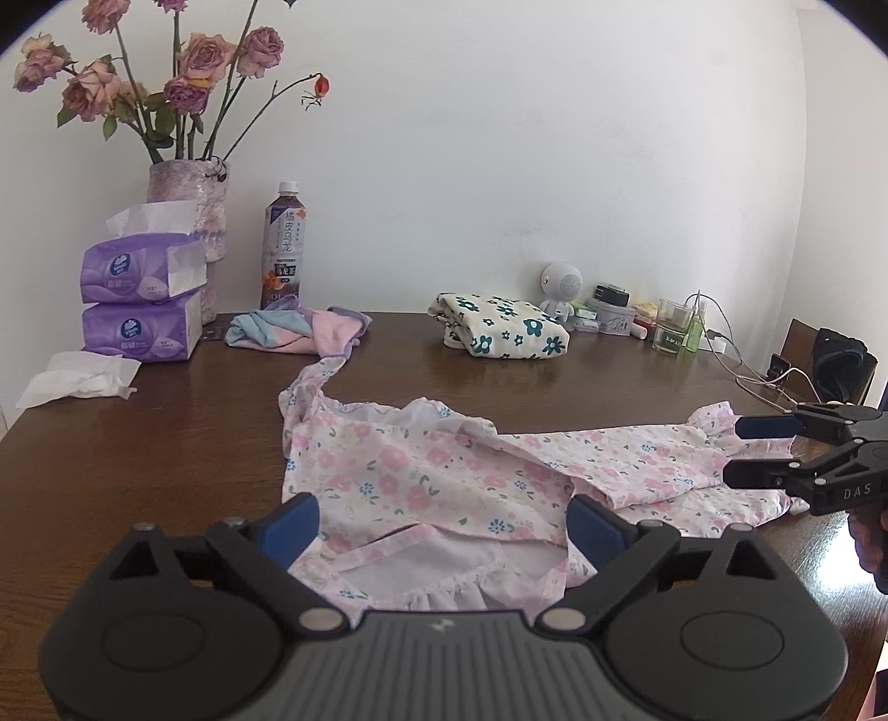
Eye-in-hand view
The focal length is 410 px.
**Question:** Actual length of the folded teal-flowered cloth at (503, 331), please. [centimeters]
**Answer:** Approx. 18.9 cm.

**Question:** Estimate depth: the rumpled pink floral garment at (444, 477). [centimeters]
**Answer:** Approx. 26.8 cm.

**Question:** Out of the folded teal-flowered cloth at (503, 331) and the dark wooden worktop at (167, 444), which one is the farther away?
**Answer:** The folded teal-flowered cloth.

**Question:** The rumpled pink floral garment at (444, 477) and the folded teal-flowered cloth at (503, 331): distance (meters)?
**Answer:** Approx. 0.312 m.

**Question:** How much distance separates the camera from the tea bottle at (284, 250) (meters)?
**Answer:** Approx. 0.546 m.

